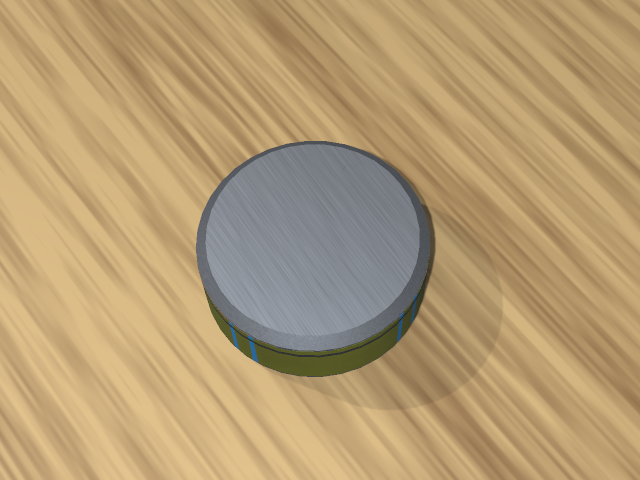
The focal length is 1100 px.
Looking at this photo, what's the depth of the can at x=313, y=257? Answer in a sentence. The z-distance from the camera to the can at x=313, y=257 is 0.390 m.
How far is the spot at pixel x=239, y=342 from the can at x=313, y=257? Answer in a sentence. A string stretched from the spot at pixel x=239, y=342 to the can at x=313, y=257 would measure 0.042 m.
Could you estimate how much farther the spot at pixel x=318, y=73 is from the camera than the spot at pixel x=253, y=427? Answer in a sentence. The spot at pixel x=318, y=73 is farther from the camera than the spot at pixel x=253, y=427 by 0.069 m.
Depth to the spot at pixel x=239, y=342, please. Answer in a sentence. Relative to the camera, the spot at pixel x=239, y=342 sits at a depth of 0.398 m.
What's the depth to the spot at pixel x=317, y=265? Answer in a sentence. Measured from the camera, the spot at pixel x=317, y=265 is 0.389 m away.
depth of the spot at pixel x=586, y=452
Answer in a sentence. The spot at pixel x=586, y=452 appears at a camera distance of 0.392 m.
At what distance from the camera does the spot at pixel x=80, y=433 appear? Answer in a sentence. The camera depth at the spot at pixel x=80, y=433 is 0.400 m.
